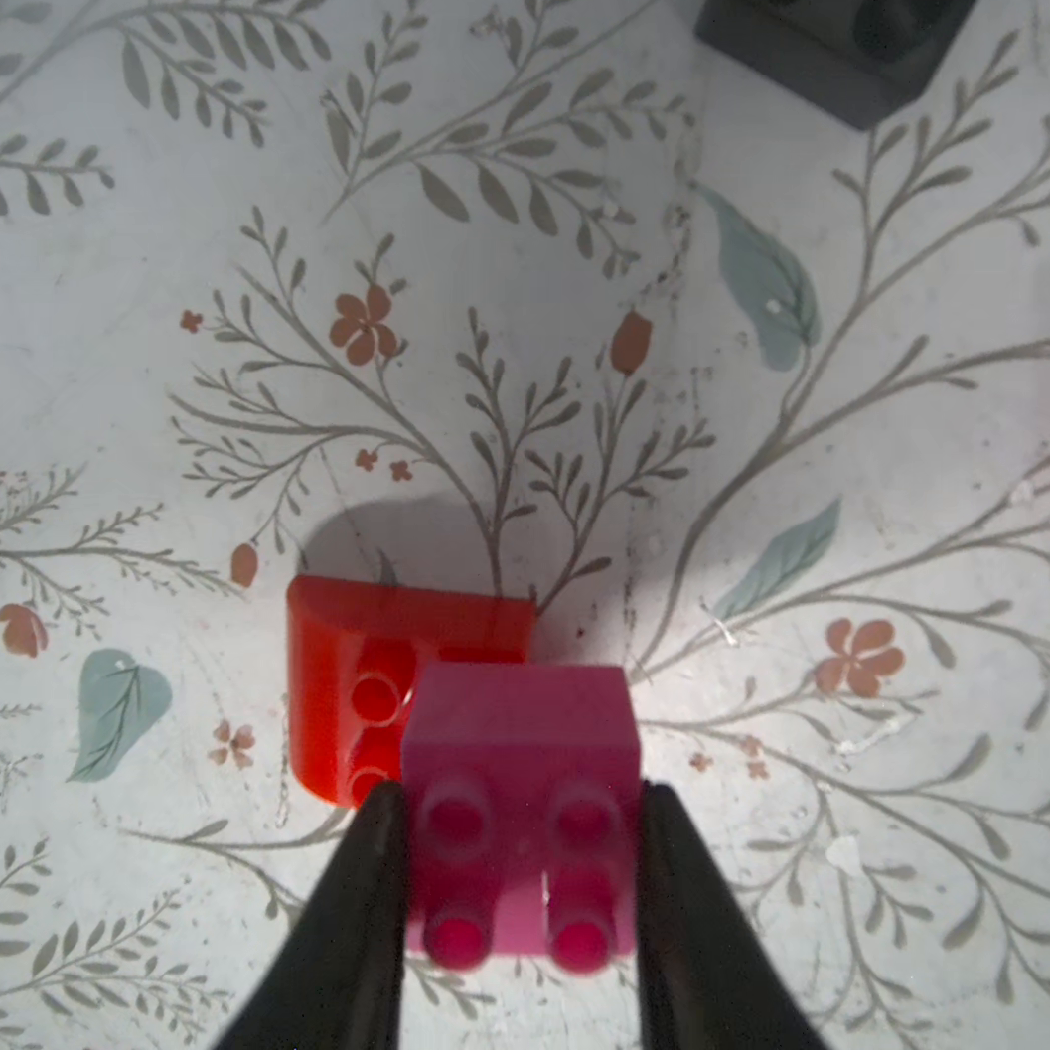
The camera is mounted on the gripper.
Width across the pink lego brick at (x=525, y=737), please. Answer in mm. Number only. 29
